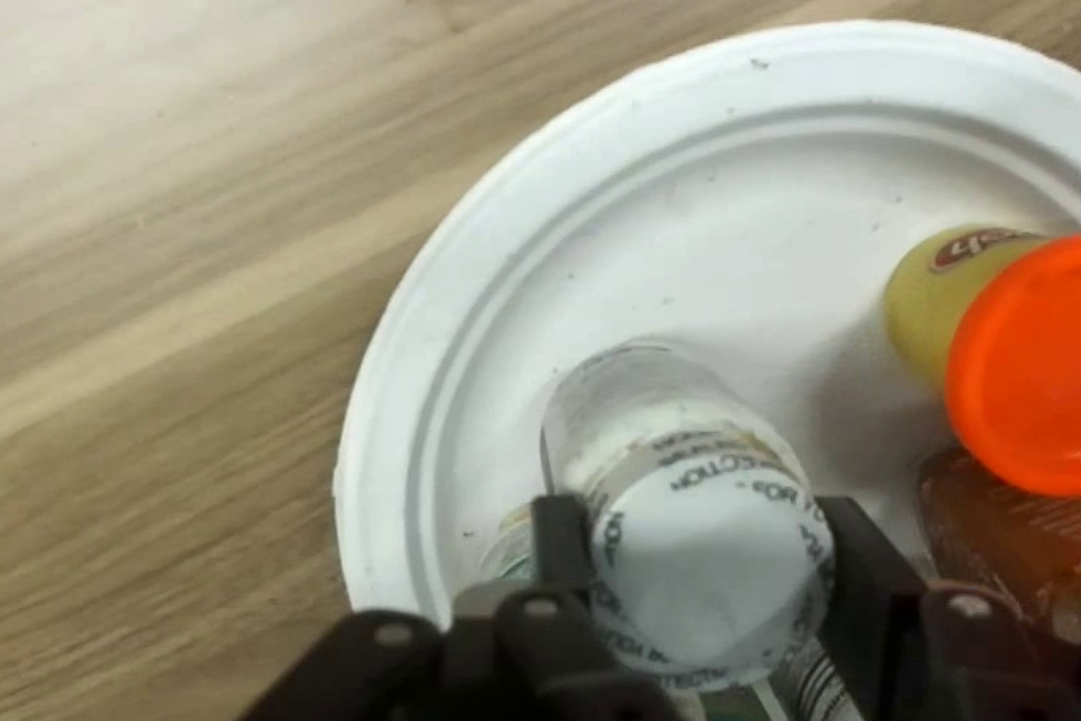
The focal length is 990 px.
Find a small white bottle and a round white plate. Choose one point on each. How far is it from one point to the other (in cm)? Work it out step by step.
Small white bottle: at (713, 561), depth ~ 15.1 cm
Round white plate: at (702, 218), depth ~ 22.4 cm
Gap in the image plane ~ 6.9 cm
Depth gap = 22.4 - 15.1 = 7.3 cm
Total distance = sqrt(gap in the image plane**2 + depth gap**2) = sqrt(6.9**2 + 7.3**2) = 10.0 cm
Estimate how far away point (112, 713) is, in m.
0.27
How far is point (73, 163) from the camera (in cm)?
22.2
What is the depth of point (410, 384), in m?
0.22
